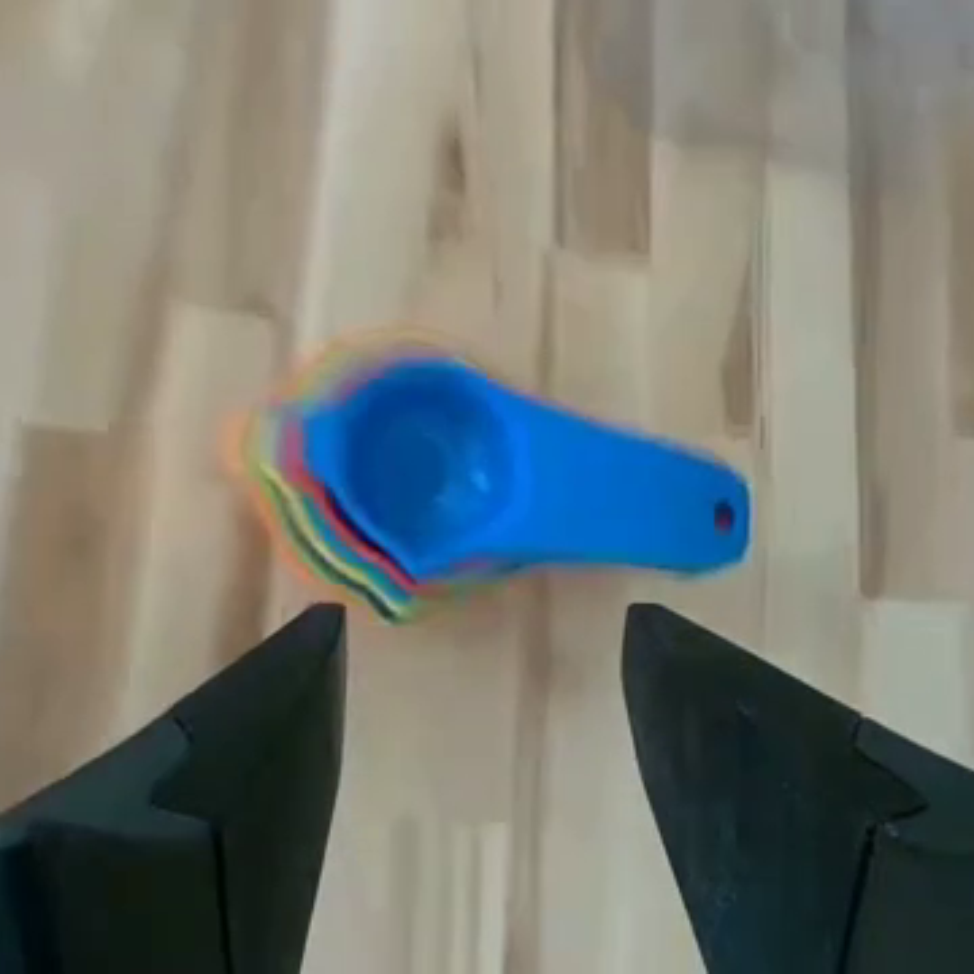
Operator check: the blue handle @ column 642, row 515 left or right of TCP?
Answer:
right
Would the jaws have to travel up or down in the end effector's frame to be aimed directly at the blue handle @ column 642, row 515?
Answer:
down
